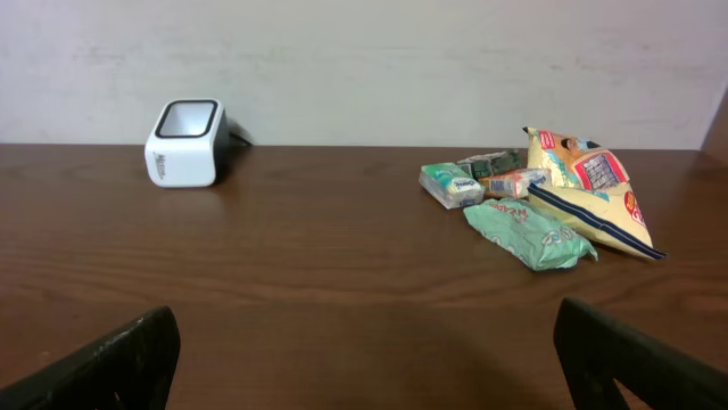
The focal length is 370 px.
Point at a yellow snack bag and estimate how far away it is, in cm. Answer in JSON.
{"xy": [600, 212], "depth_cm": 35.3}
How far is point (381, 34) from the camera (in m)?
0.531
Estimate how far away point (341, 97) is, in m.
0.578
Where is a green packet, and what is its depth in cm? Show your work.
Position in the image: (524, 231)
Endpoints: (483, 203), (574, 264)
Span in the image = sqrt((574 - 483)**2 + (264 - 203)**2) = 110 px
Actual span ~ 10.4 cm
Distance = focal length * actual span / span in the image = 370 * 10.4 / 110 = 35.0 cm
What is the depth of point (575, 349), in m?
0.087
